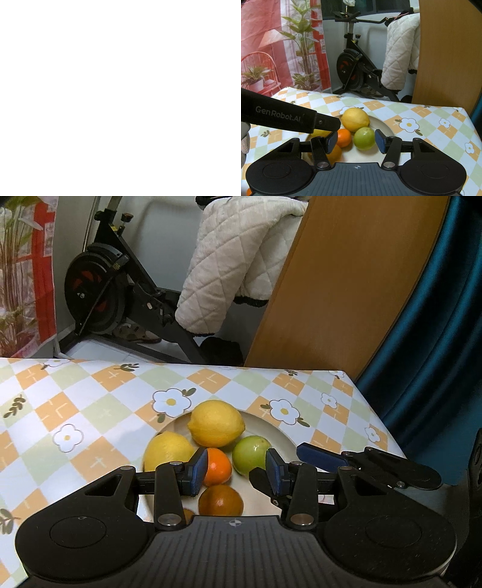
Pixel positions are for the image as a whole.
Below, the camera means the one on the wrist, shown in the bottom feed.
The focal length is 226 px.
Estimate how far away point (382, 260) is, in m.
0.357
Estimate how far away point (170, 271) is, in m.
1.053
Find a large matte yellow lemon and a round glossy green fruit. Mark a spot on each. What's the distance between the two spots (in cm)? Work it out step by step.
Large matte yellow lemon: pixel (216, 422), depth ~ 24.4 cm
Round glossy green fruit: pixel (250, 456), depth ~ 23.9 cm
Difference across the image ~ 5.3 cm
Depth difference = 24.4 - 23.9 = 0.5 cm
Distance = sqrt(difference across the image**2 + depth difference**2) = sqrt(5.3**2 + 0.5**2) = 5.3 cm
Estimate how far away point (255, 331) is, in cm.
120.1
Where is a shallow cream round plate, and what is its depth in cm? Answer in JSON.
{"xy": [271, 428], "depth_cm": 30.0}
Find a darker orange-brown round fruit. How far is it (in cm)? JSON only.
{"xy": [222, 501], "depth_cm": 19.2}
